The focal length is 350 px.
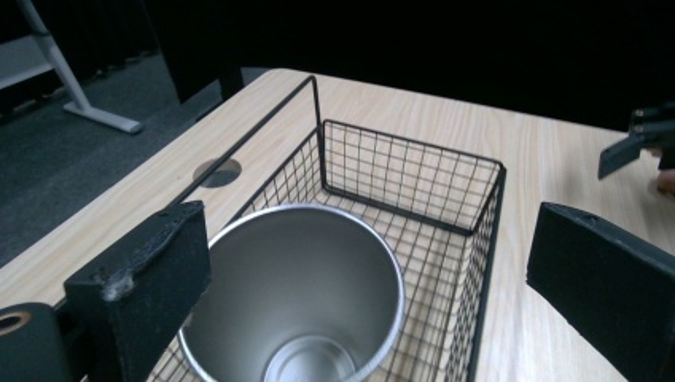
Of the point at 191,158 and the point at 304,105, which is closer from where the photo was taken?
the point at 191,158

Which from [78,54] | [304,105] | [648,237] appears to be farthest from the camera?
[78,54]

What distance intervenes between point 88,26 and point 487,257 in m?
2.576

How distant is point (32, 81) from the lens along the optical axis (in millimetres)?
1891

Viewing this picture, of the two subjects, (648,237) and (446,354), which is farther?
(648,237)

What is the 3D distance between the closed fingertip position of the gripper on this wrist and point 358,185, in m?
0.234

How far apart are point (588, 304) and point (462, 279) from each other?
0.665 ft

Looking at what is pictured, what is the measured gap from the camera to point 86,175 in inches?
55.34

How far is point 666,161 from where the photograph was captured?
0.959ft

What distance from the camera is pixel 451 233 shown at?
0.299 m

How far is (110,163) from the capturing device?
146.5 centimetres

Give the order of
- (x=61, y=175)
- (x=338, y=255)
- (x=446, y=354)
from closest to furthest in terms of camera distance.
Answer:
(x=338, y=255)
(x=446, y=354)
(x=61, y=175)

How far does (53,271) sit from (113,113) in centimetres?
181.5

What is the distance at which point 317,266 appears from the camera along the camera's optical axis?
0.188 m

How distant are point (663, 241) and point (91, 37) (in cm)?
263.8

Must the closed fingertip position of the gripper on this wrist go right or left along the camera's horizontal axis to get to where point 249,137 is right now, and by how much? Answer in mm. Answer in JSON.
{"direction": "left", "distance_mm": 61}

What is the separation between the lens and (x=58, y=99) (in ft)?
6.242

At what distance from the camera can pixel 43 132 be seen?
1.657 metres

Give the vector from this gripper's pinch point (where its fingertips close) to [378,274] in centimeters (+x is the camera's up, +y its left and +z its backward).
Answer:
(-3.1, -0.9, -4.4)

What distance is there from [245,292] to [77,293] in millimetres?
136

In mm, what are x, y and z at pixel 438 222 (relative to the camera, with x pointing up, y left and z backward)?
(-27, -89, -305)

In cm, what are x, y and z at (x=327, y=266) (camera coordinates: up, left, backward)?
(-4.0, 0.6, -18.6)

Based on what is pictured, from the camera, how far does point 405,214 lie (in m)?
0.313

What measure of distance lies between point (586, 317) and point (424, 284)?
19.4 centimetres

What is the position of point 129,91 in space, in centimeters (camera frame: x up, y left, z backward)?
(56.9, 118.4, -195.5)

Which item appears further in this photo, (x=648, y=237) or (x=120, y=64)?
(x=120, y=64)

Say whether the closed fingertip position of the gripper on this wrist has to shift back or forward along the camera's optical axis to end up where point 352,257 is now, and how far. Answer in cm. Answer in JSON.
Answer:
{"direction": "forward", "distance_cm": 5.7}
